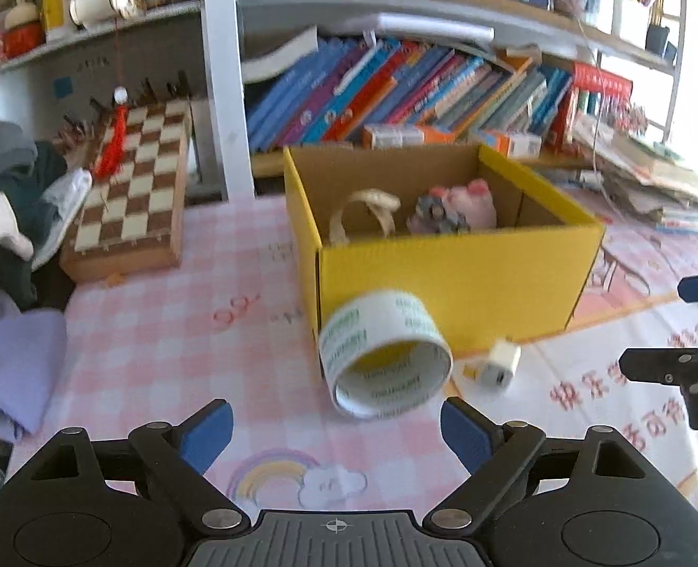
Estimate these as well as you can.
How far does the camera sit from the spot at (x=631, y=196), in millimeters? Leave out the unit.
558
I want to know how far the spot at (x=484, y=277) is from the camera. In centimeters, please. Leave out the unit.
27
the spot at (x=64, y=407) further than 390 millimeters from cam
no
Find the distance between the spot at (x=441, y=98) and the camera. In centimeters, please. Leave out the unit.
62
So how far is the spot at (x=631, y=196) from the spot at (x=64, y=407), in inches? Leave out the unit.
33
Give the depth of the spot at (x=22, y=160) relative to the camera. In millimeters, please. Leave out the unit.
352
